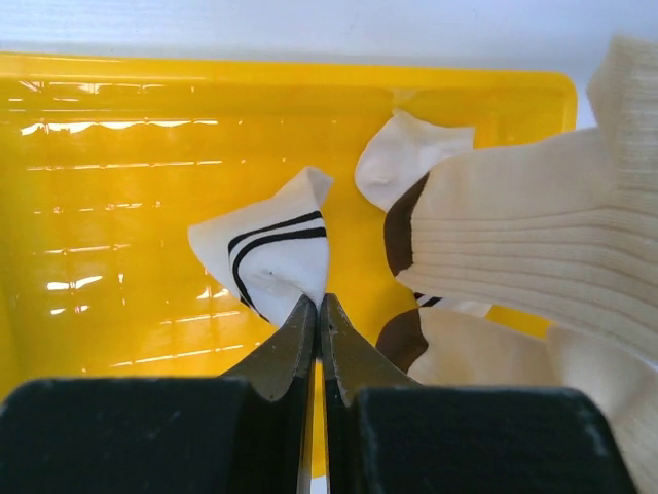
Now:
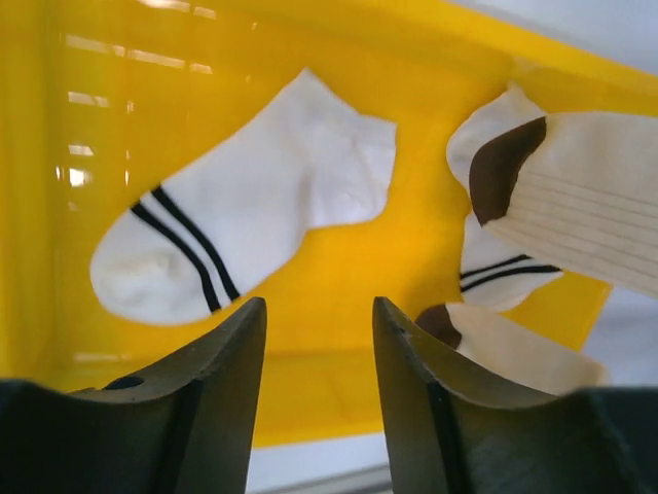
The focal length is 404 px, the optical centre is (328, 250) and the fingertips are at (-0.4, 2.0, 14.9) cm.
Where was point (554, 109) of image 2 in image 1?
[450, 121]
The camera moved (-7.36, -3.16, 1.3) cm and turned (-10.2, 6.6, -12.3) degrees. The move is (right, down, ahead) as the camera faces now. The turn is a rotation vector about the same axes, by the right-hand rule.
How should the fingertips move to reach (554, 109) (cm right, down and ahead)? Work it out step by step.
Same point in image 1: (450, 121)
Lens distortion: small
Corrected for the turn = (450, 121) rotated by (10.2, -6.6, 12.3) degrees = (441, 68)
Disparity in x = 441 - 554 = -113 px
Pixels from centre = 441 - 328 = 113 px
Depth = (focal length * move right - pixels from centre * move ahead) / disparity = (404 * (-7.36) - 113 * 1.3) / (-113) = (-2973.44 - 146.9) / (-113) = -3120.34 / (-113) = 27.6 cm
Right of the camera ≈ 15.6 cm
Down from the camera ≈ -9.7 cm
Offset = (right, down, depth) - fingertips = (15.6, -9.7, 27.6) - (-0.4, 2.0, 14.9) = (16.0, -11.7, 12.7) cm
Is that point where the fingertips would close? no
